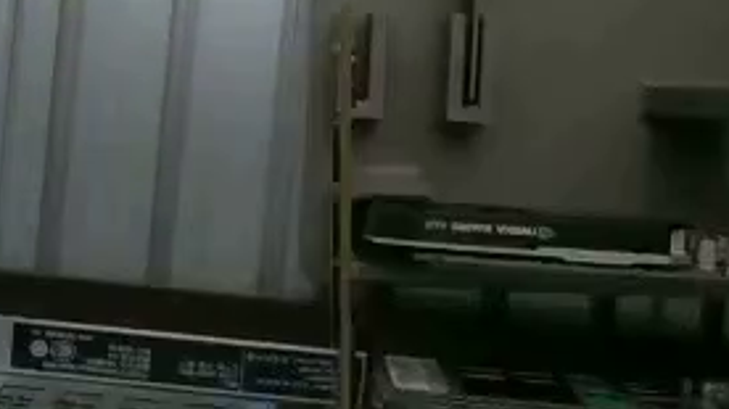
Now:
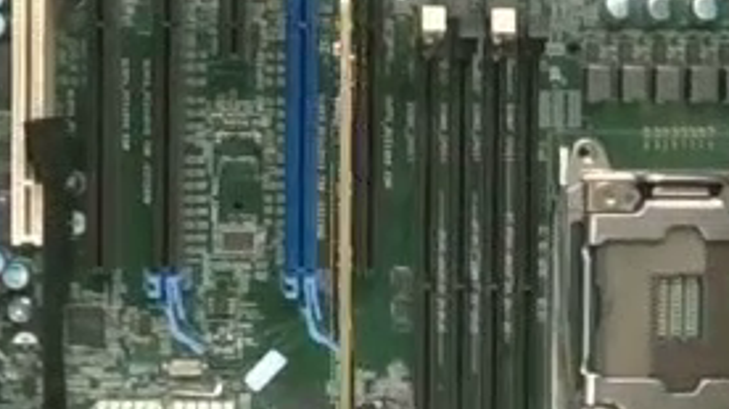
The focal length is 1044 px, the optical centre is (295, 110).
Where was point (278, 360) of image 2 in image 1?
out of view
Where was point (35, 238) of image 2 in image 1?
out of view
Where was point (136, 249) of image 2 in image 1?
out of view
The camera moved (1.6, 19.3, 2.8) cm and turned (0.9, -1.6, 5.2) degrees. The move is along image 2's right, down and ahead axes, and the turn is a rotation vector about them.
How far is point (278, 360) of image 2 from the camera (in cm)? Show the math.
Match in image 1: out of view, so can't triangulate
Estimated depth ≈ 32.5 cm
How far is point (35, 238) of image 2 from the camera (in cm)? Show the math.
Match in image 1: out of view, so can't triangulate
Estimated depth ≈ 31.2 cm
